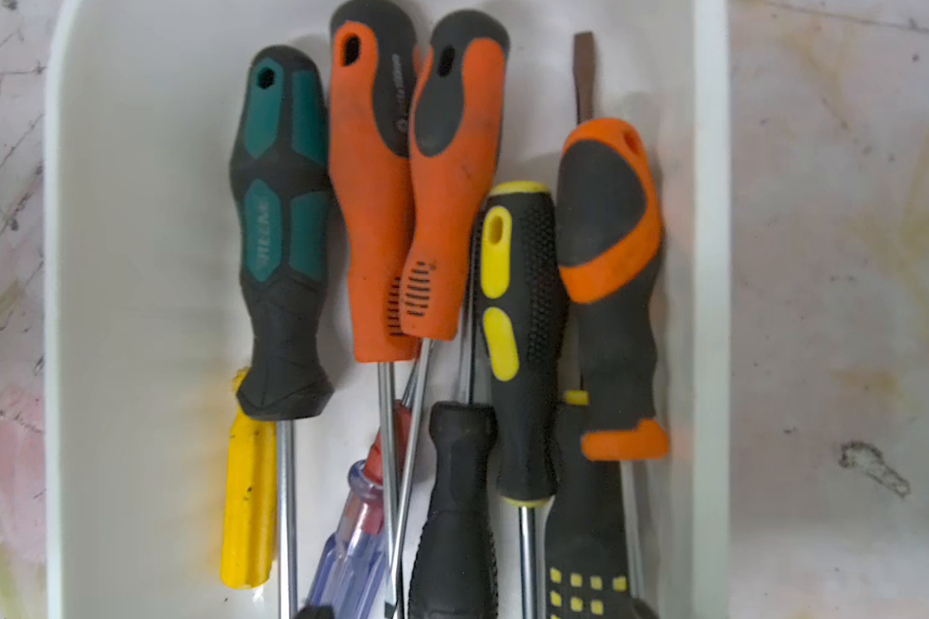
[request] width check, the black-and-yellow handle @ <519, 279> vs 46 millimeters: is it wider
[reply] No
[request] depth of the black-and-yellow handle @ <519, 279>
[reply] I'd estimate 149 millimeters.
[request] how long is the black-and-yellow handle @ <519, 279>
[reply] That's around 84 millimeters.
